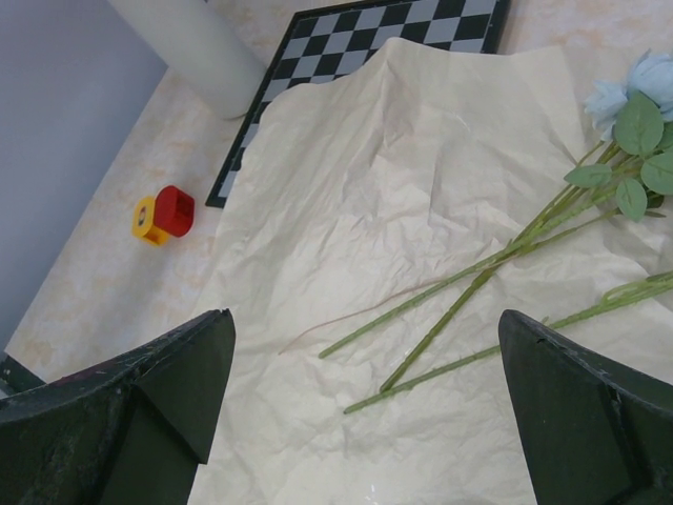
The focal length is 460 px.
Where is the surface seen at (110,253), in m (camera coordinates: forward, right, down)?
(0.679, -0.322, 0.001)

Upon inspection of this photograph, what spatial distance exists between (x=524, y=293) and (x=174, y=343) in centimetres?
31.4

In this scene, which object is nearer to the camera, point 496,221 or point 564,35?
point 496,221

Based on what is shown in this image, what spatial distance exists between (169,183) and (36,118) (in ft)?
0.837

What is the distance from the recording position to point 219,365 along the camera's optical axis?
13.7 cm

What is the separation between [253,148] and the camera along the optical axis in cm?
55.5

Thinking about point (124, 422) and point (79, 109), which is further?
point (79, 109)

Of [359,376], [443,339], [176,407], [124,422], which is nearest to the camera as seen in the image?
[124,422]

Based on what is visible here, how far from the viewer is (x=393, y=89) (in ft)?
1.462

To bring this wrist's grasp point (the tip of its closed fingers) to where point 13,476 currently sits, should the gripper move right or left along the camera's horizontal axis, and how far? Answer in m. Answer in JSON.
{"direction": "left", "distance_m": 0.051}

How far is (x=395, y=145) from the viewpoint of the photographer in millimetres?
440

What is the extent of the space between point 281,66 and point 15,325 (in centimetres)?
59.7

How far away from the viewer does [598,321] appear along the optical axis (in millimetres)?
325

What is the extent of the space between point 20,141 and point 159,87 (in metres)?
0.224

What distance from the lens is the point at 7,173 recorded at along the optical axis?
0.724 metres

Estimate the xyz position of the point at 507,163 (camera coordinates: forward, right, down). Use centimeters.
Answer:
(40.3, 15.6, -8.1)

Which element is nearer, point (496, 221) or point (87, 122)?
point (496, 221)

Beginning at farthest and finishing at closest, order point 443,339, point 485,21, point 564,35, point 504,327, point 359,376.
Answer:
point 485,21 > point 564,35 > point 359,376 > point 443,339 > point 504,327

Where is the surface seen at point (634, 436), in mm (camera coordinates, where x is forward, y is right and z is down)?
(68, 47, 29)

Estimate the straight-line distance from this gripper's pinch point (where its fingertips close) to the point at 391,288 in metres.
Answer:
0.266

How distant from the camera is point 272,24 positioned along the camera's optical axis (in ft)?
2.342

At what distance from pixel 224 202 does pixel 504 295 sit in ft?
1.151

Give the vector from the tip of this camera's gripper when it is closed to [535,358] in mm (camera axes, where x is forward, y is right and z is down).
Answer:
(-38, 42, 5)

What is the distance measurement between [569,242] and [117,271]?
0.575m

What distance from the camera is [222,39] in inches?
22.75

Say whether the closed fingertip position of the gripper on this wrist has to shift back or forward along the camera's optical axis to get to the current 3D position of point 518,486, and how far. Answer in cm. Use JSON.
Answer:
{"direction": "forward", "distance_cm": 16.1}

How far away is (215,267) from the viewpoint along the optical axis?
52.4 cm
